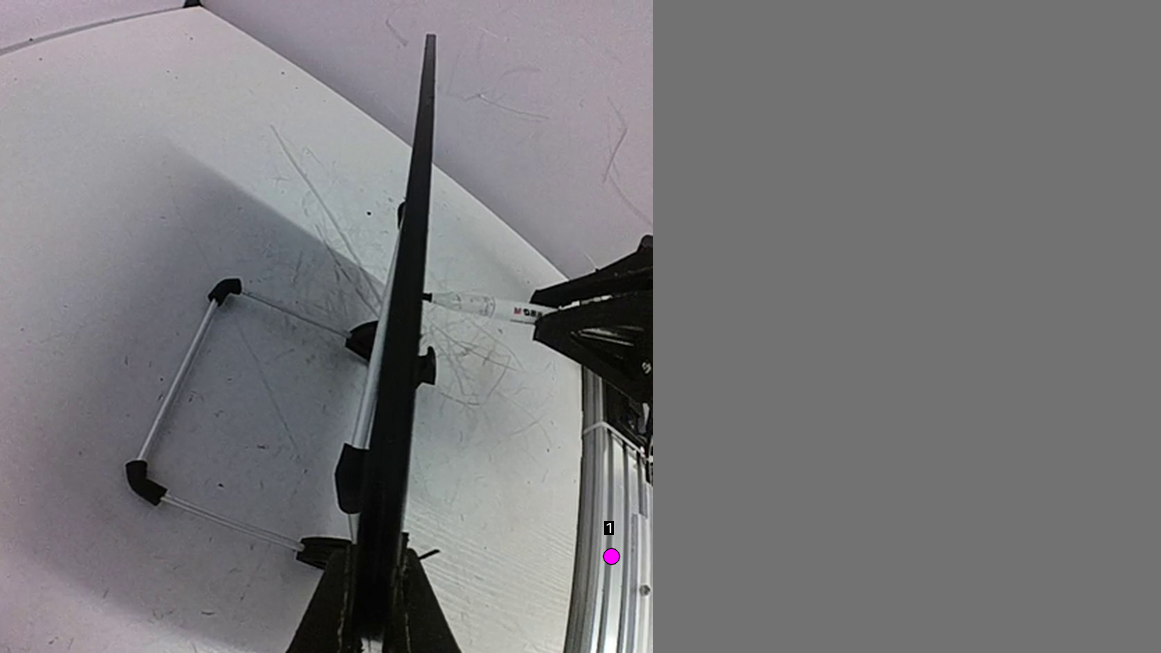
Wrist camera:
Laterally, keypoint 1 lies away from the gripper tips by 21.3 cm to the right.
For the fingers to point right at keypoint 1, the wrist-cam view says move down.
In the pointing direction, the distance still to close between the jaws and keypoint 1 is 17.2 cm.
